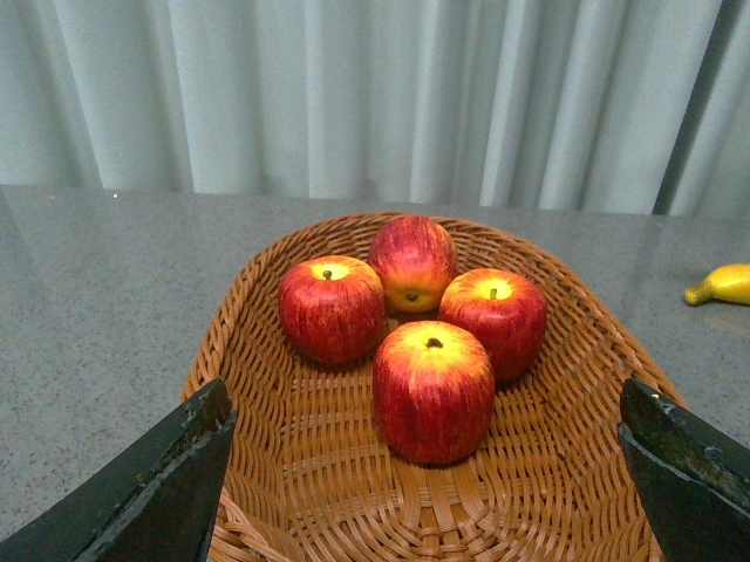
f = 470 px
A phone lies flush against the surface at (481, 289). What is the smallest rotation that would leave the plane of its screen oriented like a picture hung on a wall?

80 deg

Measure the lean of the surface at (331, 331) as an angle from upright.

2 deg

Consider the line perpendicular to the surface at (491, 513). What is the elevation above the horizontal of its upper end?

88 deg

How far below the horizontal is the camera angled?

29 deg

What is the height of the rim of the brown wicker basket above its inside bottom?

2 inches

